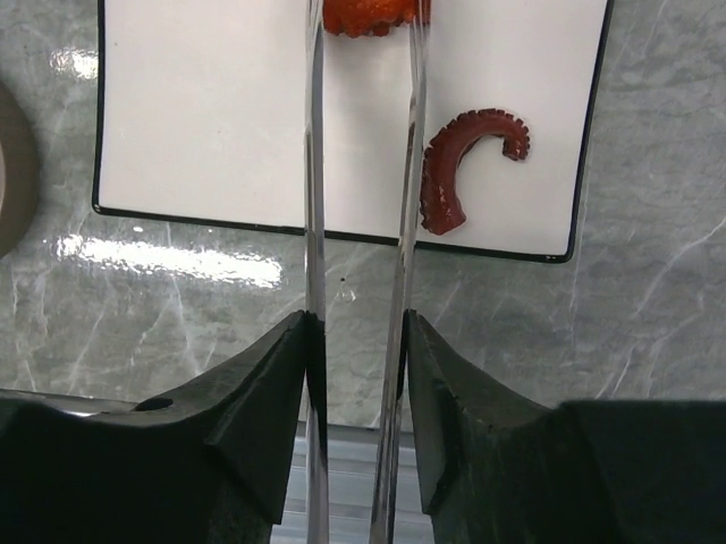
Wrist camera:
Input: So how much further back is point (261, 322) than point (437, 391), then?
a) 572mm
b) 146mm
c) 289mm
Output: b
